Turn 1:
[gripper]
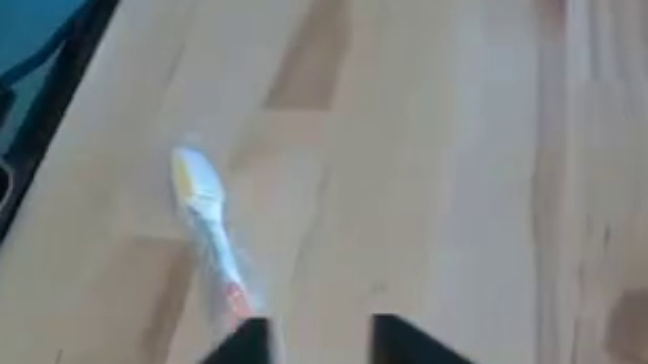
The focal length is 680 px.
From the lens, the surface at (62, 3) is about 38.8cm away.
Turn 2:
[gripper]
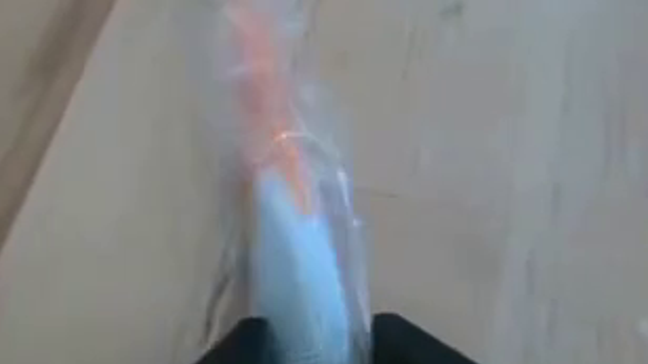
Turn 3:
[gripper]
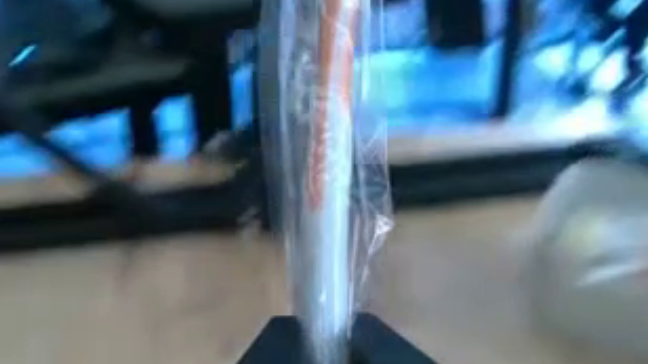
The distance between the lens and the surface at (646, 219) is 53.8cm.
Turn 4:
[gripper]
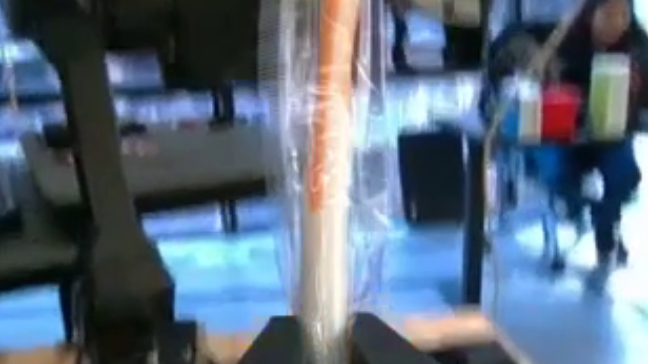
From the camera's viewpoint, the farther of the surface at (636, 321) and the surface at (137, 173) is the surface at (636, 321).
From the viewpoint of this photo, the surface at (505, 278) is 323.1cm away.
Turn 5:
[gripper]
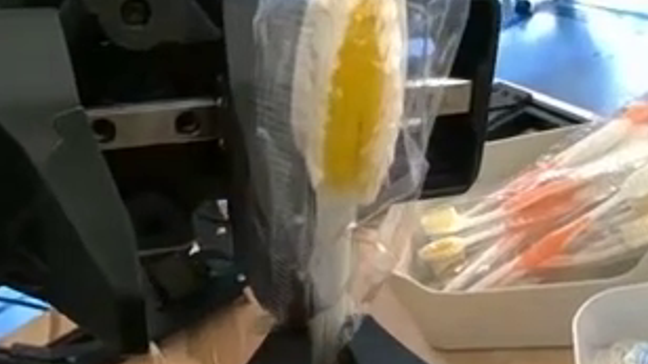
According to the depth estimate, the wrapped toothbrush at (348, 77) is 8.3cm from the camera.
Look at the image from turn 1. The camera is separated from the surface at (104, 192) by 29.3cm.
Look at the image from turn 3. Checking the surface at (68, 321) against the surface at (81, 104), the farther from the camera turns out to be the surface at (81, 104).
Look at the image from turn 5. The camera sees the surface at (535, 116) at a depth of 66.3cm.
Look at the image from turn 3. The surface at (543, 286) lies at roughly 50.4cm from the camera.
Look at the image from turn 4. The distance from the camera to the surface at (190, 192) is 102.3cm.
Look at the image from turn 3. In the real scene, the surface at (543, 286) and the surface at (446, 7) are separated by 307.9cm, point to point.
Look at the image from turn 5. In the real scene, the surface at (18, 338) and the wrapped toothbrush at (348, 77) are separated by 76.4cm, point to point.
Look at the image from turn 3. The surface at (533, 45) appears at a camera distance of 352.2cm.
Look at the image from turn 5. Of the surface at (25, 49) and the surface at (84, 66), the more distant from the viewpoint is the surface at (84, 66).
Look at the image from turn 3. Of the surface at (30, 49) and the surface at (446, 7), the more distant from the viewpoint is the surface at (446, 7).
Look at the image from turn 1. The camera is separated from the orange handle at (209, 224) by 27.1cm.
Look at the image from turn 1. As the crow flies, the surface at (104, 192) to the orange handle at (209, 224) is 5.6cm.
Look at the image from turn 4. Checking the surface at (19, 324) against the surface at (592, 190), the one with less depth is the surface at (19, 324).
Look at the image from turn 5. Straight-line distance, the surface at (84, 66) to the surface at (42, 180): 5.9cm.
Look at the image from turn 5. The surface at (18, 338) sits 73.5cm from the camera.
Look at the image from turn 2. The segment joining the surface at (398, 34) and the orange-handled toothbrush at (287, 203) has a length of 5.0cm.
